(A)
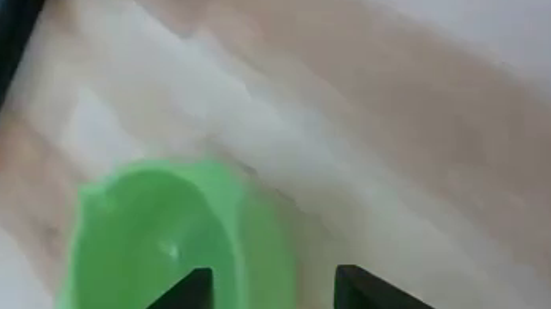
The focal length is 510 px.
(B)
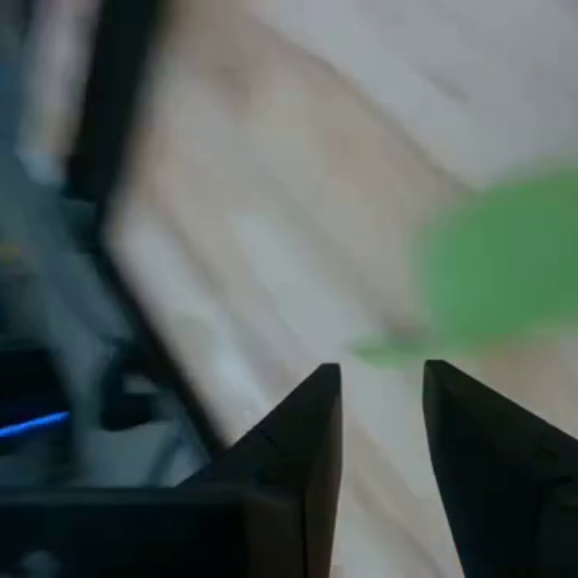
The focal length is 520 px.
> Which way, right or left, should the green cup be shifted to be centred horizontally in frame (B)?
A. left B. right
A.
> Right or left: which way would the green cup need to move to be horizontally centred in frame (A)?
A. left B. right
B.
